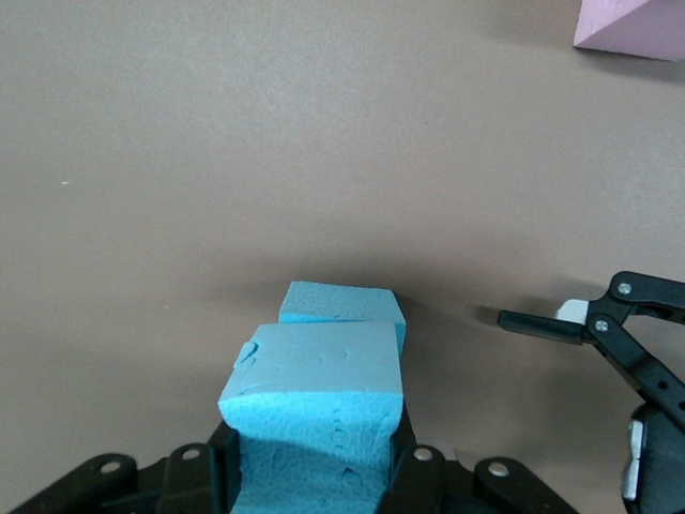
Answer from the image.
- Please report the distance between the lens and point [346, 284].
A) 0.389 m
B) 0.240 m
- B) 0.240 m
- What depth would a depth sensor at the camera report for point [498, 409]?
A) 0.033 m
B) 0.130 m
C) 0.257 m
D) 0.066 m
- C) 0.257 m
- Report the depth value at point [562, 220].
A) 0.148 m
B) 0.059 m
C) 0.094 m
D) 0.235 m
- D) 0.235 m
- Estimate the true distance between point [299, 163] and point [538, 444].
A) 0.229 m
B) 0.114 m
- A) 0.229 m
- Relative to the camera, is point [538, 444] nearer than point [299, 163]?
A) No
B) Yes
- A) No
